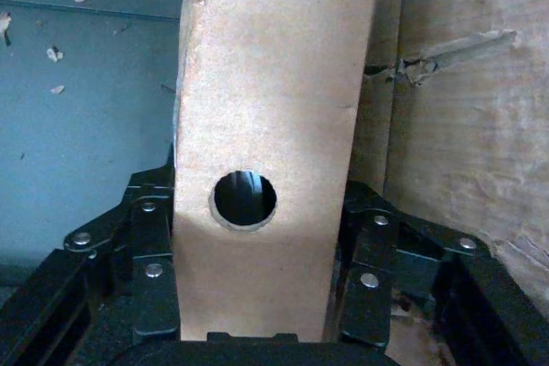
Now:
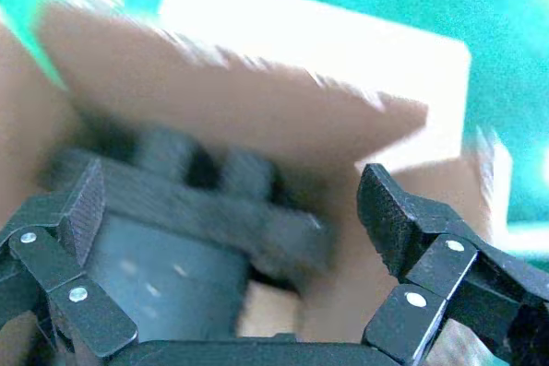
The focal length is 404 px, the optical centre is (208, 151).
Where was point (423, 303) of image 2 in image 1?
on the gripper
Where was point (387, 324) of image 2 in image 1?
on the gripper
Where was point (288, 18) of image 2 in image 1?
out of view
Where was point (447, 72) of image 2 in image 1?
out of view
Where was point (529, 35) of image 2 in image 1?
out of view
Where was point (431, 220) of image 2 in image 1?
on the gripper
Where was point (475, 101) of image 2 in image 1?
out of view
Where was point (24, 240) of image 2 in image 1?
on the gripper
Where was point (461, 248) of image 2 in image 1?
on the gripper
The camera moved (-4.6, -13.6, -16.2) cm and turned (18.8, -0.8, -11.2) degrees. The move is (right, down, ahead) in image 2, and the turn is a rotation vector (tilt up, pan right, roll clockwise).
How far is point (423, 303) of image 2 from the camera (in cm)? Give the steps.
Same point in image 1: it moves with the camera, so can't triangulate
Depth ≈ 8.1 cm
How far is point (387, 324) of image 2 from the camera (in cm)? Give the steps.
Same point in image 1: it moves with the camera, so can't triangulate
Depth ≈ 7.6 cm
